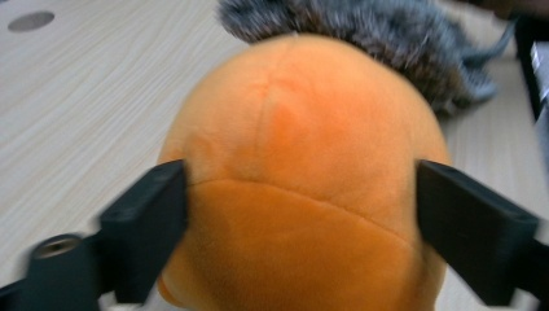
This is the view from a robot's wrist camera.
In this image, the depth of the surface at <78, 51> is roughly 286 mm.
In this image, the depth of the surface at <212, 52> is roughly 275 mm.
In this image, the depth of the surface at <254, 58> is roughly 101 mm.
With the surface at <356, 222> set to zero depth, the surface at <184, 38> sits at 213 mm.
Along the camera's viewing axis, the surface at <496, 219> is 60 mm out.
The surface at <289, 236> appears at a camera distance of 81 mm.
